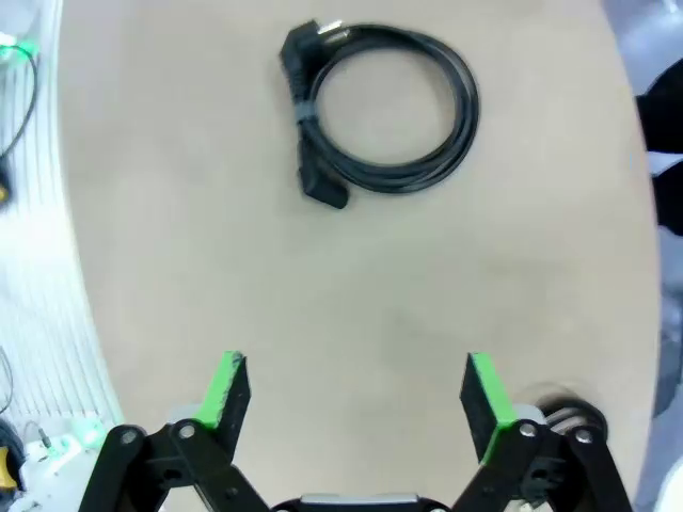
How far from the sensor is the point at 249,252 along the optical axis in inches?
12.46

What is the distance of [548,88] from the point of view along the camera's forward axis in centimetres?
30.2

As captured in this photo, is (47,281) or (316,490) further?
(47,281)

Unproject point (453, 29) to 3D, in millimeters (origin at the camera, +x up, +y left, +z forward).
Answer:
(214, -100, 294)

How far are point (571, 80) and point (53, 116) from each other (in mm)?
674

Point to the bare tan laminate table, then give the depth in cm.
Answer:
(213, 277), 31.8 cm

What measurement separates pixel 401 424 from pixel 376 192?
0.211 metres

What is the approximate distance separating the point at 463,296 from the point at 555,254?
100 mm

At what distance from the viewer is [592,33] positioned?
0.294m

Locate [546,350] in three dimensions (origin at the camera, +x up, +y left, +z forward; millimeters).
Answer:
(-82, -198, 332)

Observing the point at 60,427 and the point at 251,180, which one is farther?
the point at 60,427

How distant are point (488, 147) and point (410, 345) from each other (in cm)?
18.6

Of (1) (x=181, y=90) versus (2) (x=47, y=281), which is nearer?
(1) (x=181, y=90)

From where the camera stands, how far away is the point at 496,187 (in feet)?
1.029

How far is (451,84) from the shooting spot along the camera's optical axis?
29.8cm

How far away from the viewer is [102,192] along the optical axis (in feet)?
1.007

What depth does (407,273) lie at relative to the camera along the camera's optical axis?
1.053ft

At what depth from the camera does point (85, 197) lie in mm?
307
